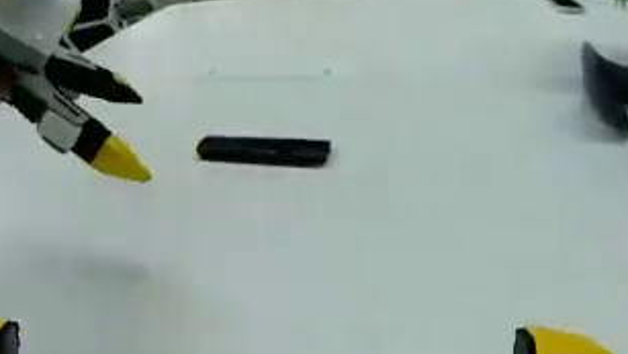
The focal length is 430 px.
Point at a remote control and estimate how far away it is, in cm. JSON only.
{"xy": [264, 150], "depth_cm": 46.2}
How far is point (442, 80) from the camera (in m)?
0.555
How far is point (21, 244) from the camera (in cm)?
39.7
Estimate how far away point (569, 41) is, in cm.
60.5
